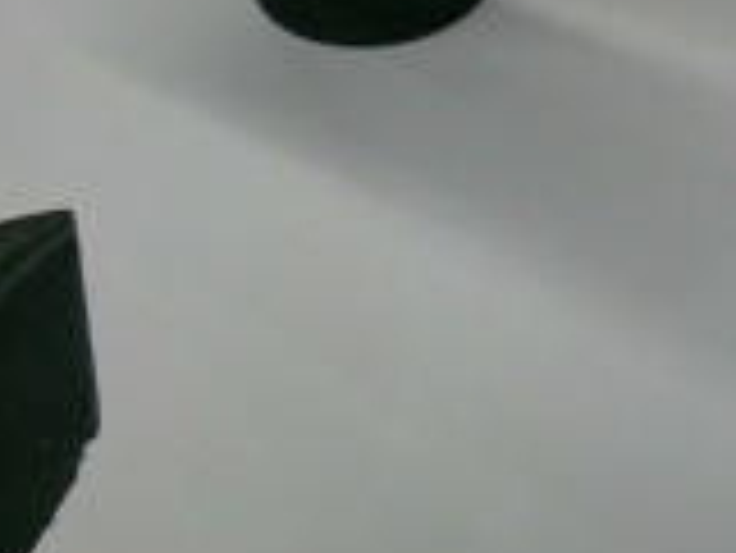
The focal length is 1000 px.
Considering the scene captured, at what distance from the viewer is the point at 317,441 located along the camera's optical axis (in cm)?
23.2

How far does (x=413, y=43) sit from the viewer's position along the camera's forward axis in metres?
0.311

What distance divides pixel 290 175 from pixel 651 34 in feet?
0.400

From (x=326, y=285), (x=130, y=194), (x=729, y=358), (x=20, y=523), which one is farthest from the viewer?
(x=130, y=194)

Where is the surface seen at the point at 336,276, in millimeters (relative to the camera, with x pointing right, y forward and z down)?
(-7, 259, 0)

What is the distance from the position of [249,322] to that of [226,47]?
108 mm

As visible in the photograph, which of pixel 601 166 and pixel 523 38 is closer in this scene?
pixel 601 166

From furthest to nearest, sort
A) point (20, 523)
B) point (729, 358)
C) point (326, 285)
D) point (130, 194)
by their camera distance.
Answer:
point (130, 194) > point (326, 285) > point (729, 358) > point (20, 523)

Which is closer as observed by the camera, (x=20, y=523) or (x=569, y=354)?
(x=20, y=523)

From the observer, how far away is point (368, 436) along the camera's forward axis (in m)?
0.231

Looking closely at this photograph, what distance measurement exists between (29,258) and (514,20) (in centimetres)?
25.7

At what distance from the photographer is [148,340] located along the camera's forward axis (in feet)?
0.836

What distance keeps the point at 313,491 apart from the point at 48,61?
0.583 ft

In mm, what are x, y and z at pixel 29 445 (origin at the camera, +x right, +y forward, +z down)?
(-25, 81, 13)

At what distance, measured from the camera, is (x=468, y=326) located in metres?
0.245

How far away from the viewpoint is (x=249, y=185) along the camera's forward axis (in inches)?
11.10

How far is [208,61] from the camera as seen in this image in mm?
317

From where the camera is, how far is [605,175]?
26.8cm

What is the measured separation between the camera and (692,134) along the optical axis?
0.898 ft

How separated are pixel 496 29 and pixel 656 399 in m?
0.139

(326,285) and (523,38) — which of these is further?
(523,38)

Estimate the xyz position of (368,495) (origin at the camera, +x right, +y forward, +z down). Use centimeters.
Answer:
(0.1, 22.2, 4.7)
